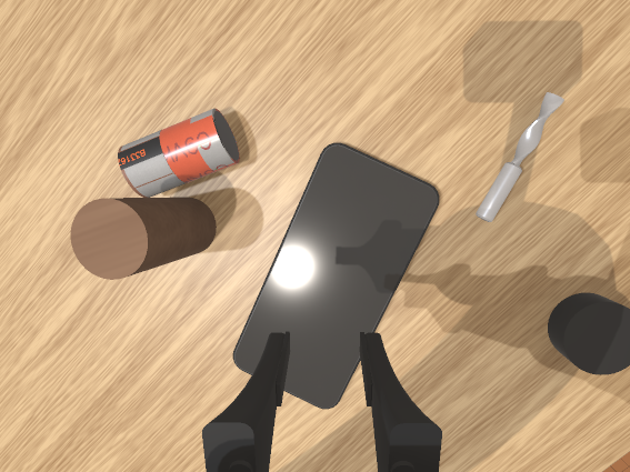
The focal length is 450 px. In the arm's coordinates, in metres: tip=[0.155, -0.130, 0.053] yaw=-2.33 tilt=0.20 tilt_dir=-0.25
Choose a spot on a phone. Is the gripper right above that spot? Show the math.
Phone: at (337, 270)
Where the gripper would land: (343, 285)
Error right in the image ≈ -0.004 m
Error up in the image ≈ 0.009 m
Image right, in the arm's axes = (cos(yaw), sin(yaw)) = (cos(-2.33), sin(-2.33)) = (-0.688, -0.725)
Image up, in the arm's axes = (-sin(yaw), cos(yaw)) = (0.725, -0.688)
Move = error right * image right + error up * image up = -0.004 * (-0.688, -0.725) + 0.009 * (0.725, -0.688) = (0.009, -0.003) m
Goal = tip + move = (0.155, -0.130) + (0.009, -0.003) = (0.164, -0.133) m
Length of the move = sqrt(0.009^2 + (-0.003)^2) = 0.009 m
Lined up (within 0.02 m)? 0.009 < 0.02, so yes
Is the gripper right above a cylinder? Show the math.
Cylinder: at (139, 233)
Where the gripper would land: (343, 285)
Error right in the image ≈ -0.087 m
Error up in the image ≈ 0.038 m
Image right, in the arm's axes = (cos(yaw), sin(yaw)) = (cos(-2.33), sin(-2.33)) = (-0.688, -0.725)
Image up, in the arm's axes = (-sin(yaw), cos(yaw)) = (0.725, -0.688)
Move = error right * image right + error up * image up = -0.087 * (-0.688, -0.725) + 0.038 * (0.725, -0.688) = (0.087, 0.037) m
Goal = tip + move = (0.155, -0.130) + (0.087, 0.037) = (0.242, -0.093) m
Length of the move = sqrt(0.087^2 + 0.037^2) = 0.095 m
Lined up (within 0.02 m)? 0.095 >= 0.02, so no
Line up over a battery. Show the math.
Battery: at (179, 153)
Where the gripper would land: (343, 285)
Error right in the image ≈ -0.091 m
Error up in the image ≈ 0.077 m
Image right, in the arm's axes = (cos(yaw), sin(yaw)) = (cos(-2.33), sin(-2.33)) = (-0.688, -0.725)
Image up, in the arm's axes = (-sin(yaw), cos(yaw)) = (0.725, -0.688)
Move = error right * image right + error up * image up = -0.091 * (-0.688, -0.725) + 0.077 * (0.725, -0.688) = (0.118, 0.013) m
Goal = tip + move = (0.155, -0.130) + (0.118, 0.013) = (0.273, -0.117) m
Length of the move = sqrt(0.118^2 + 0.013^2) = 0.119 m
Lined up before the move (within 0.02 m)? 0.119 >= 0.02, so no
